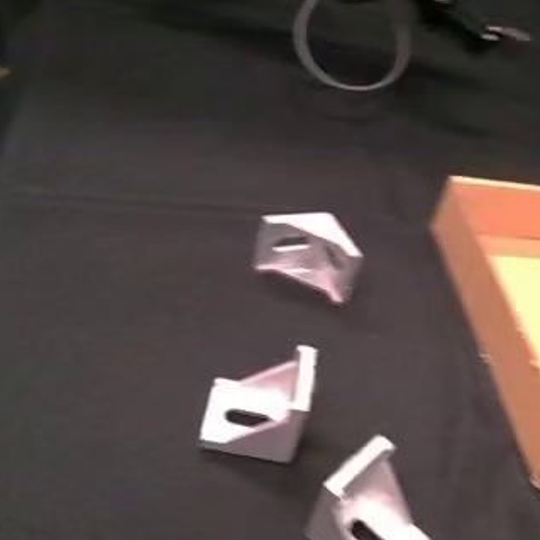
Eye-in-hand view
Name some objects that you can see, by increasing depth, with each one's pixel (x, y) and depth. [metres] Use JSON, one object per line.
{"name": "silver metal bracket", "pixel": [263, 415], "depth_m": 0.301}
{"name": "silver metal bracket", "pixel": [308, 249], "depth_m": 0.366}

